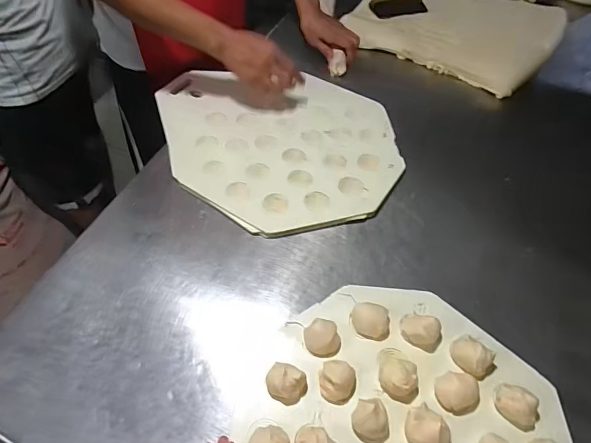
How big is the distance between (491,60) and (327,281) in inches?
28.28

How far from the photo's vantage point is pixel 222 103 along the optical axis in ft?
2.72

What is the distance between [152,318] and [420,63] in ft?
2.75

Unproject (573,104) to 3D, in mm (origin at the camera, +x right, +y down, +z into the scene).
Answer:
(748, -315, 1107)

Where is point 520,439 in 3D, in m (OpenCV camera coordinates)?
(0.260, 0.253, 0.474)

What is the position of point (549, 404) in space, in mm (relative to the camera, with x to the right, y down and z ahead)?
(316, 229, 511)

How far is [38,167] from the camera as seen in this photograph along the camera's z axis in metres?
1.16

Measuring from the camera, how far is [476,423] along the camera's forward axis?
48.2 cm

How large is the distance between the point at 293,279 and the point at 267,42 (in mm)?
438

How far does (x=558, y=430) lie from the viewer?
49.0cm

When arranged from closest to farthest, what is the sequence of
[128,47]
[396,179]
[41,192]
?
[396,179] → [128,47] → [41,192]

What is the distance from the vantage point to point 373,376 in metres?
0.52

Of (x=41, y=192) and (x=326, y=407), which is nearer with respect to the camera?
(x=326, y=407)

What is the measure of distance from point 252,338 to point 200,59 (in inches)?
27.60

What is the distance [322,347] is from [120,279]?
0.32m

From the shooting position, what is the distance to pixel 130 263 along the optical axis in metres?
0.61

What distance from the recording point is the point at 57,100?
3.676 ft

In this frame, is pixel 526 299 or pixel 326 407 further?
pixel 526 299

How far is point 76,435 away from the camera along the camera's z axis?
0.47 meters

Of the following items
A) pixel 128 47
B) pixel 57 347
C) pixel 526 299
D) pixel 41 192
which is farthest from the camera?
pixel 41 192

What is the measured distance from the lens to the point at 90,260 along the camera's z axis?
60.9 cm

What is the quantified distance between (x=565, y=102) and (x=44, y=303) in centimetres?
130.4

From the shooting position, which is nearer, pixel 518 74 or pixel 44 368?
pixel 44 368
